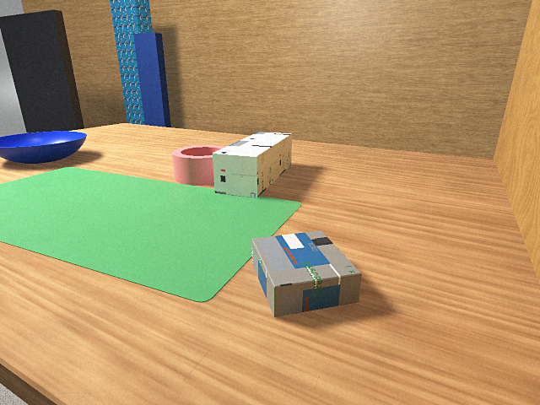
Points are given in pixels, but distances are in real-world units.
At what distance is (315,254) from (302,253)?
12 mm

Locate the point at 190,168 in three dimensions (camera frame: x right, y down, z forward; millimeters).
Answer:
(-135, -58, 567)

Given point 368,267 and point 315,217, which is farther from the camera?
point 315,217

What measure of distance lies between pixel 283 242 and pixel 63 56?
254.7 centimetres

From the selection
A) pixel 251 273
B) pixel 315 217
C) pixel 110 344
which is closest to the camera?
pixel 110 344

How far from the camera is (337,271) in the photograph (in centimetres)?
27.5

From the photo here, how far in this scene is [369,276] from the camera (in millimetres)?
320

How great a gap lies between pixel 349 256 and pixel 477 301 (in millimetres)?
119

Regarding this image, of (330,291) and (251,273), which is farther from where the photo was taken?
(251,273)

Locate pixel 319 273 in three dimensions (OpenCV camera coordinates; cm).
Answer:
(4.0, 5.8, 27.2)

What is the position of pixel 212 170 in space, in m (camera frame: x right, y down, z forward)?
(-0.099, -0.055, 0.573)

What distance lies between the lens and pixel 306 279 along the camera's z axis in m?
0.26

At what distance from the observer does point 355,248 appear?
0.37 meters

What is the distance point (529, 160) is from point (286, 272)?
0.38 meters

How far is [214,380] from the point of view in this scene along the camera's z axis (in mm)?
212

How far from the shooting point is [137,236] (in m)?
0.39

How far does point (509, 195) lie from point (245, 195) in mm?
408

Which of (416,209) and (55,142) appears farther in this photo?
(55,142)

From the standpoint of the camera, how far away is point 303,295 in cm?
26.5

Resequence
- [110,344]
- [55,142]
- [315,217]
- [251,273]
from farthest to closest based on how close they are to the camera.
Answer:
1. [55,142]
2. [315,217]
3. [251,273]
4. [110,344]

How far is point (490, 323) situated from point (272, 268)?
0.17 m

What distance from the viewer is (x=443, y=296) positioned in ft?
0.96

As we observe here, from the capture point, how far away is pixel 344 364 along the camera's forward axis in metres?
0.22
